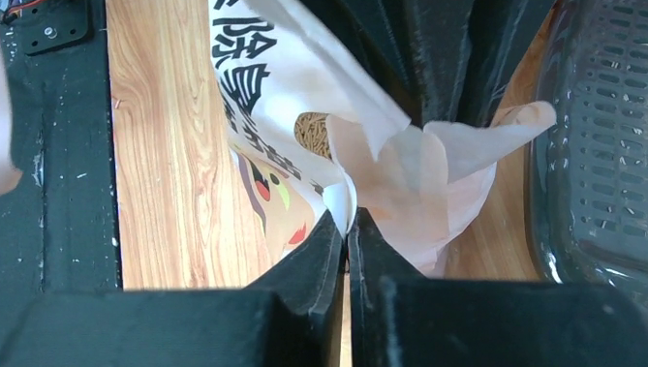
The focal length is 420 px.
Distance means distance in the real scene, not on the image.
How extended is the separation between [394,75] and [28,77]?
435 mm

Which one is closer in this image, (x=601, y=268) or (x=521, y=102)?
(x=601, y=268)

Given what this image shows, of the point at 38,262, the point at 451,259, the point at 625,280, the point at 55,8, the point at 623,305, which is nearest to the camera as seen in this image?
the point at 623,305

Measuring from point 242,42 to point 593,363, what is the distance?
0.442 feet

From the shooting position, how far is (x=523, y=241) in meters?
0.291

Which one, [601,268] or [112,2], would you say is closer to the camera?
[601,268]

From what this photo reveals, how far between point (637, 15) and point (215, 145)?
0.318m

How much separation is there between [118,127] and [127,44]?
88 mm

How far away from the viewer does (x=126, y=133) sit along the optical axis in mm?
378

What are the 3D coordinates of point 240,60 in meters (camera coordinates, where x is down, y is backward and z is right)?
(-0.042, -0.141, -0.028)

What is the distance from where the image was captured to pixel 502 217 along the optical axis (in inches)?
11.73

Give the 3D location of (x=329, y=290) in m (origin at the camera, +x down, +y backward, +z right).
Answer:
(0.021, -0.082, 0.001)

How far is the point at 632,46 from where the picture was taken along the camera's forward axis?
0.789 feet

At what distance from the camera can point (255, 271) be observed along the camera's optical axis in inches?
12.69

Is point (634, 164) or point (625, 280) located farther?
point (634, 164)

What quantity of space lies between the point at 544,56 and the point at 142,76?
34.0 cm

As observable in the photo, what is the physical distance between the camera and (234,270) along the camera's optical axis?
32.5 cm

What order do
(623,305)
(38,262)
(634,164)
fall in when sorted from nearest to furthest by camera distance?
1. (623,305)
2. (634,164)
3. (38,262)

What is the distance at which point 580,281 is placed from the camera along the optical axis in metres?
0.209

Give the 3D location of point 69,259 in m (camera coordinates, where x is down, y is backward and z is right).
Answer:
(0.062, -0.351, -0.208)

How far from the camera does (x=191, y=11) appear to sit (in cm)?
40.3

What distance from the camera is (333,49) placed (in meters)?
0.112

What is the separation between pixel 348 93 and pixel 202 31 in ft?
1.083
